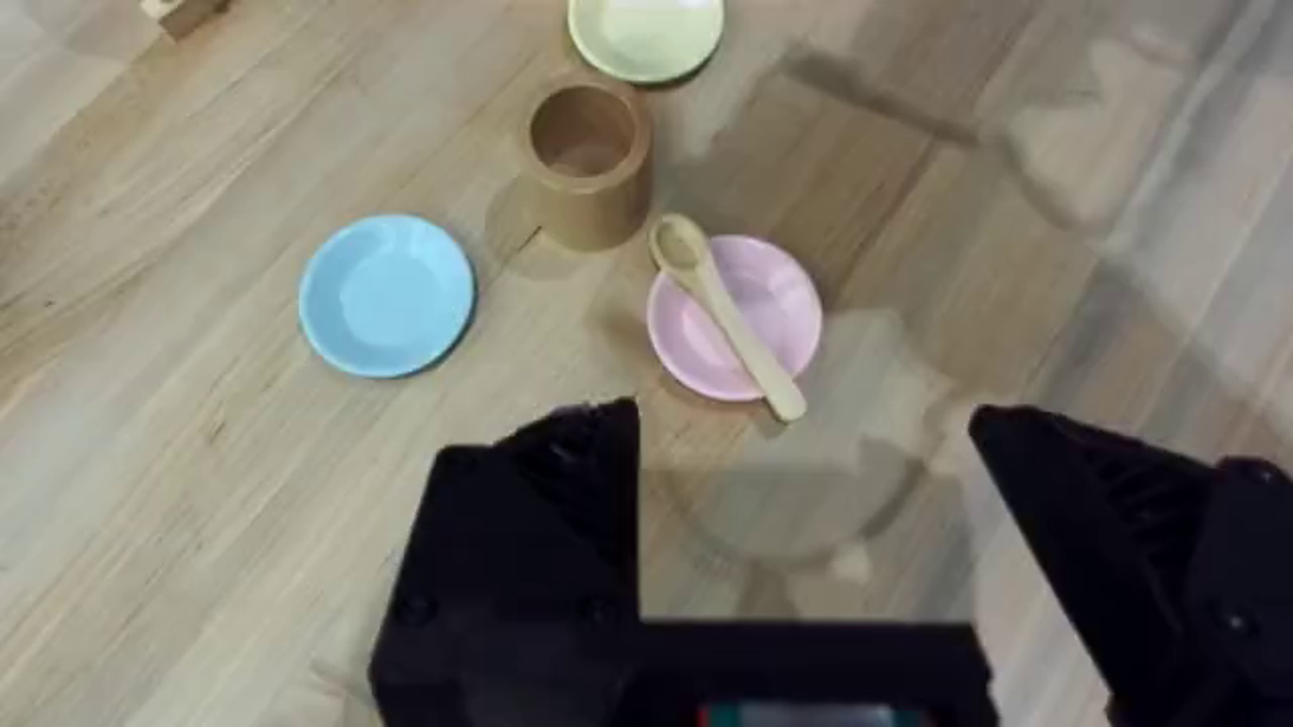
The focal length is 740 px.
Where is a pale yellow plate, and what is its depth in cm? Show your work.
Location: (649, 39)
Endpoints: (574, 42), (718, 42)
Apparent span = 718 - 574 = 144 px
True span ≈ 7.3 cm
Depth = focal length · true span / apparent span = 740 · 7.3 / 144 = 37.5 cm
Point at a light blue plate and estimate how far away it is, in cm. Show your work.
Location: (388, 283)
Endpoints: (300, 295), (473, 295)
Apparent span = 473 - 300 = 173 px
True span ≈ 7.9 cm
Depth = focal length · true span / apparent span = 740 · 7.9 / 173 = 33.8 cm
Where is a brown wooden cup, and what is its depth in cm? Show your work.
Location: (586, 134)
Endpoints: (585, 73), (585, 249)
Apparent span = 249 - 73 = 176 px
True span ≈ 7.6 cm
Depth = focal length · true span / apparent span = 740 · 7.6 / 176 = 32.0 cm
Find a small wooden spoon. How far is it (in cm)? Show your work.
Location: (679, 241)
Endpoints: (659, 220), (806, 407)
Apparent span = √((806 - 659)² + (407 - 220)²) = 238 px
True span ≈ 10.8 cm
Depth = focal length · true span / apparent span = 740 · 10.8 / 238 = 33.6 cm
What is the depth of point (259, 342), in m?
0.34
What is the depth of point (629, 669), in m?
0.09
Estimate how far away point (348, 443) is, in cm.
32.9
